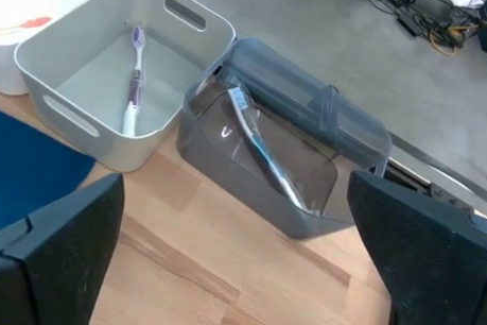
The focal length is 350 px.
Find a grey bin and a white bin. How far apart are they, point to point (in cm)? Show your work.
Grey bin: at (293, 159), depth ≈ 40.6 cm
White bin: at (124, 64), depth ≈ 40.9 cm
Difference across the image ≈ 22.8 cm
Depth difference = 40.9 - 40.6 = 0.3 cm
Distance = √(difference across the image² + depth difference²) = √(22.8² + 0.3²) = 22.8 cm
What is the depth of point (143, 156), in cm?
32.1
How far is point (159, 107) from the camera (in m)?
0.390
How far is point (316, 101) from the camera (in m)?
0.398
